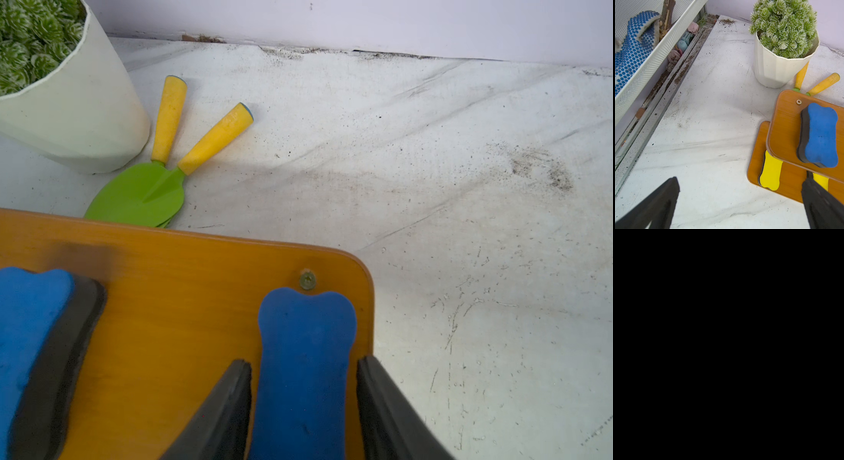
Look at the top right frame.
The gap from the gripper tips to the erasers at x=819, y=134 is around 10.8 cm.
